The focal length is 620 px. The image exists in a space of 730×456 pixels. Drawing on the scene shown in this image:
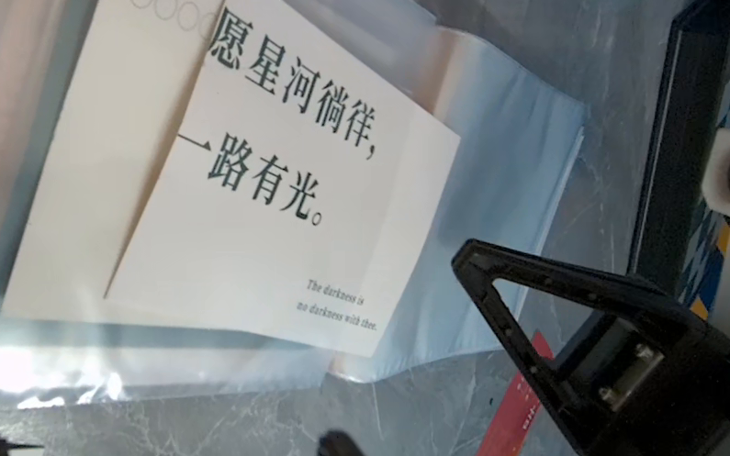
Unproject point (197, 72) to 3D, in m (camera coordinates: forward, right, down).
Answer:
(0.160, -0.044, -0.039)

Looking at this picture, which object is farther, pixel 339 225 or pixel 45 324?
pixel 339 225

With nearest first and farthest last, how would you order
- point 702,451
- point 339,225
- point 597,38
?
point 339,225, point 702,451, point 597,38

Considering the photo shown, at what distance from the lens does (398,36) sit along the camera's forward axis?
0.24 m

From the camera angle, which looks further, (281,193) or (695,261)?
(695,261)

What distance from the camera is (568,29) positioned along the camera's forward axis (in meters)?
0.41

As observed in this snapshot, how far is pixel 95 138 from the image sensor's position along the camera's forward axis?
0.14 m

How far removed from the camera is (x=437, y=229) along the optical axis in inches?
11.84

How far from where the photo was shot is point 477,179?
1.049 feet

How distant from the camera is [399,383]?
0.38 meters

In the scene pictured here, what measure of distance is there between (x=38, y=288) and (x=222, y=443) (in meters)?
0.13

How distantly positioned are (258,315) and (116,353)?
53mm

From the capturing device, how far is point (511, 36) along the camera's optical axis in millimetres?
352

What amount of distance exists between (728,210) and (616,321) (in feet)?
0.19

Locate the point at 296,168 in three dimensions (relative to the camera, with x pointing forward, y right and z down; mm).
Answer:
(206, -23, -18)

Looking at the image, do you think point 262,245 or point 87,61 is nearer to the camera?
point 87,61

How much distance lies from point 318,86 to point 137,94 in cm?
7.3

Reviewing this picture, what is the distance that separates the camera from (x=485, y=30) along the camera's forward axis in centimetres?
32.9

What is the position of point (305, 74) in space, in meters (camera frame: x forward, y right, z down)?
(0.198, -0.019, -0.046)

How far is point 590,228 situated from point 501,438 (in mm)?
168

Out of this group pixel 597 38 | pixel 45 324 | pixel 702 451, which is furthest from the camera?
pixel 597 38

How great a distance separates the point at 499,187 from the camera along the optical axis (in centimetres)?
35.0

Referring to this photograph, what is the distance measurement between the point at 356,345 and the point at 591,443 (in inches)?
3.74
